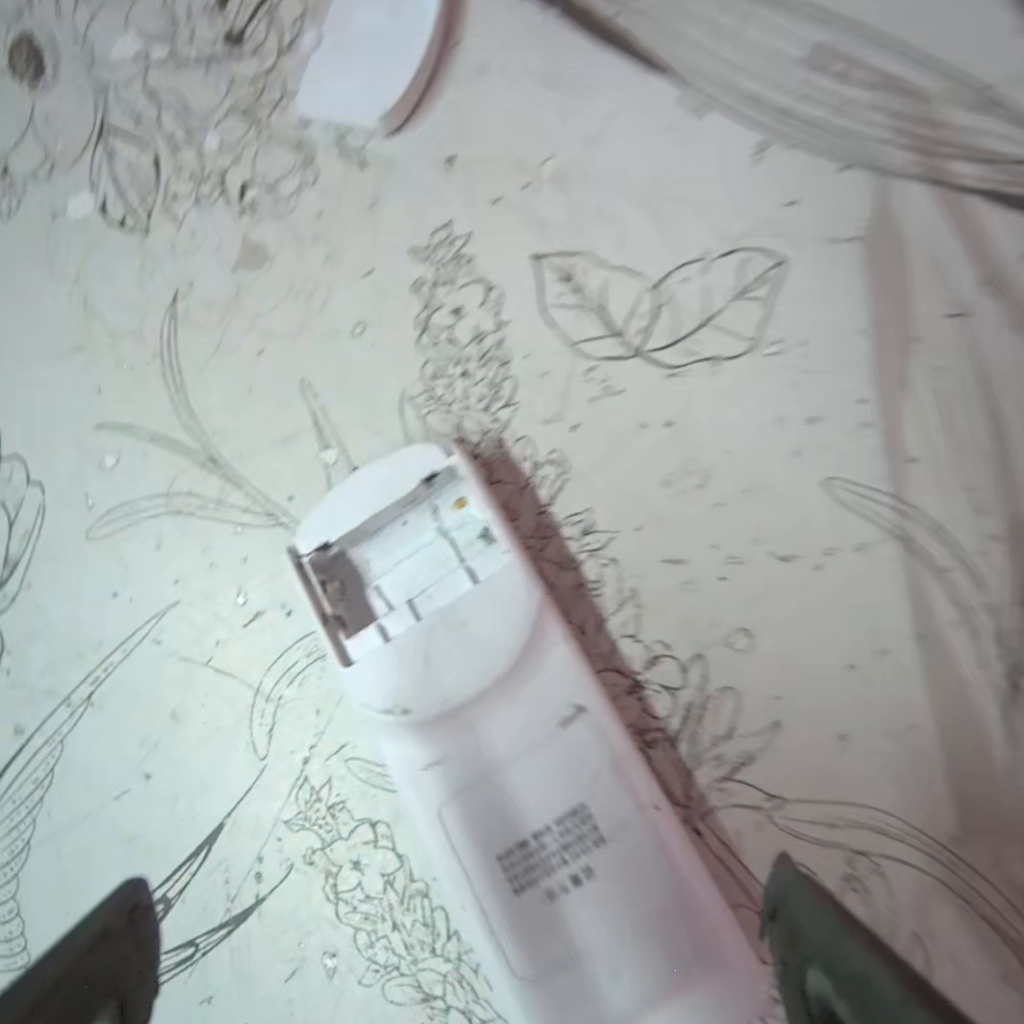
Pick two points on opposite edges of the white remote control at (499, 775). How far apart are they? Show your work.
True size: about 5.5 cm
Endpoints: (411, 822), (617, 714)
Apparent size = sqrt((617 - 411)^2 + (822 - 714)^2) = 233 px
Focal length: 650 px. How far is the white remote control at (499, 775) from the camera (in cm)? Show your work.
Depth = focal length * true size / apparent size = 650 * 5.5 / 233 = 15.3 cm
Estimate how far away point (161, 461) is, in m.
0.20
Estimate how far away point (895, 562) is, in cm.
15.4
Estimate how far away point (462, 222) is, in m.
0.19
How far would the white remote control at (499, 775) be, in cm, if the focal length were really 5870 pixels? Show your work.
Depth = focal length * true size / apparent size = 5870 * 5.5 / 233 = 138.6 cm
